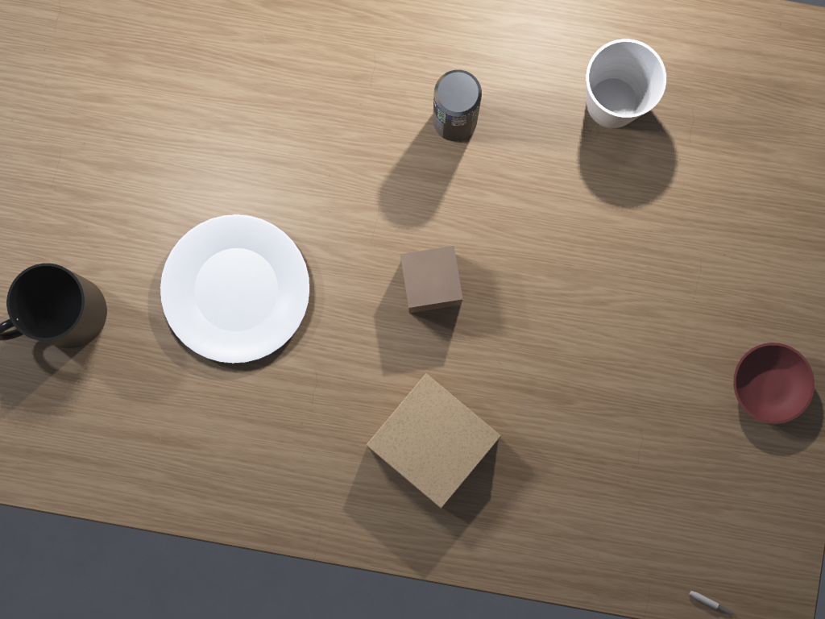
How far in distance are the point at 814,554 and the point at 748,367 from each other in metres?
0.23

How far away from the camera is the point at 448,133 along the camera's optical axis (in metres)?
1.66

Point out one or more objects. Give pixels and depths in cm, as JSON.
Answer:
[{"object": "plate", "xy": [234, 288], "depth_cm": 167.5}, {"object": "bowl", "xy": [773, 383], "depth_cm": 166.1}]

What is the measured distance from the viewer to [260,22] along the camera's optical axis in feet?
5.62

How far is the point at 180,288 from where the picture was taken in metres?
1.67

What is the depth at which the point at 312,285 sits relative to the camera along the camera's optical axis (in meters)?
1.68

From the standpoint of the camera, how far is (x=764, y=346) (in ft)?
5.39

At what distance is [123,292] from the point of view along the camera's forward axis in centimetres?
167.9

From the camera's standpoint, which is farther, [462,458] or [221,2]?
[221,2]

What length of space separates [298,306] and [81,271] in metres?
0.26

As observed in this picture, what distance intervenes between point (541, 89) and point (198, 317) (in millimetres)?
491

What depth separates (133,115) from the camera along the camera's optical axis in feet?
5.58

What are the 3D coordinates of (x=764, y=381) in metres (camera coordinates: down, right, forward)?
(0.084, 0.413, 1.661)

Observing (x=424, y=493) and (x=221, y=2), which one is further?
(x=221, y=2)

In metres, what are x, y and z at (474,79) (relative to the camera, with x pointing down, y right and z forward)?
(-0.254, 0.069, 1.568)

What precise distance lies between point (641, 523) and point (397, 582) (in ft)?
2.81

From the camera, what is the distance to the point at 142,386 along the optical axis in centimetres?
166.8
